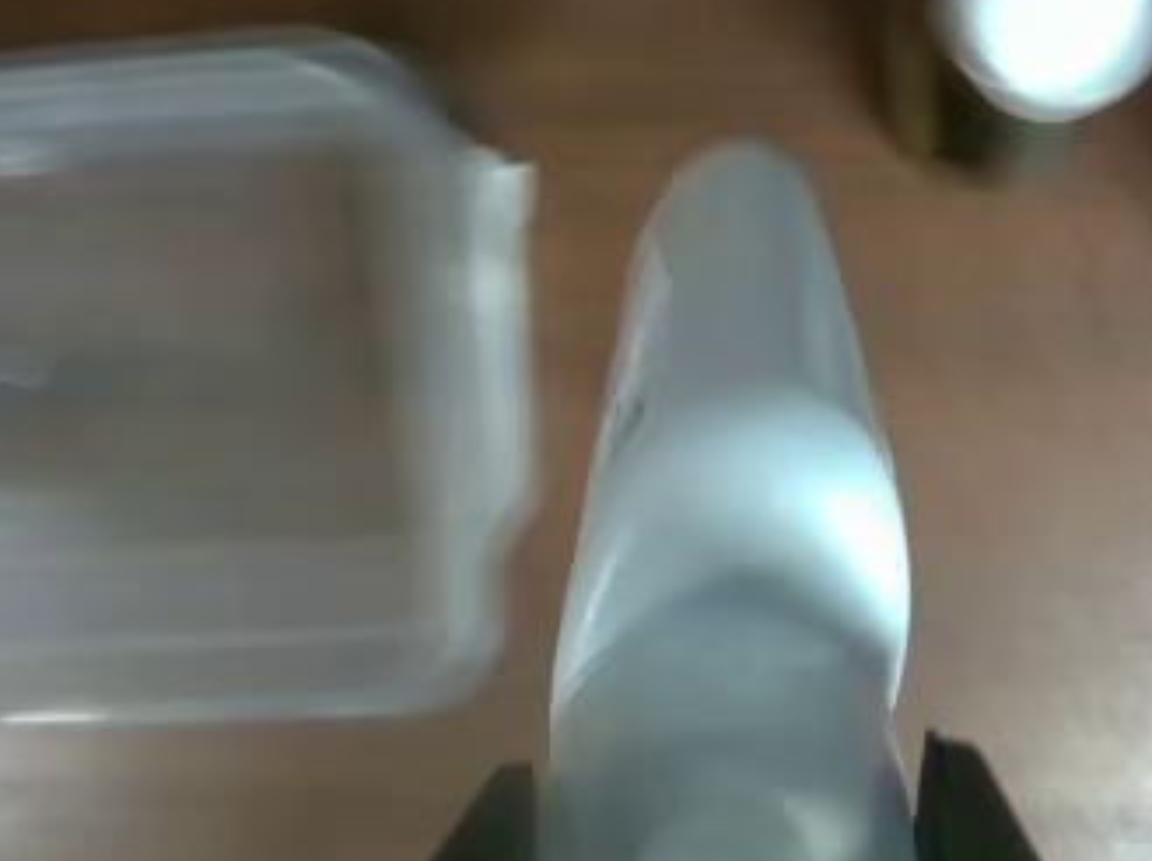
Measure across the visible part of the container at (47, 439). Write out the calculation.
True span ≈ 20.1 cm
Edges: (35, 56), (43, 721)
Span in pixels = √((43 − 35)² + (721 − 56)²) = 665 px
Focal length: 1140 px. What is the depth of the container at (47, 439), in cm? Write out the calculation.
Depth = focal length × true span / span in pixels = 1140 × 20.1 / 665 = 34.5 cm
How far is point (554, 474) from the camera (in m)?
0.320
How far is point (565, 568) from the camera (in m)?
0.325
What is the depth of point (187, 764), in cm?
35.1
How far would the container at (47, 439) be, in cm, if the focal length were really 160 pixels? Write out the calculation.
Depth = focal length × true span / span in pixels = 160 × 20.1 / 665 = 4.8 cm
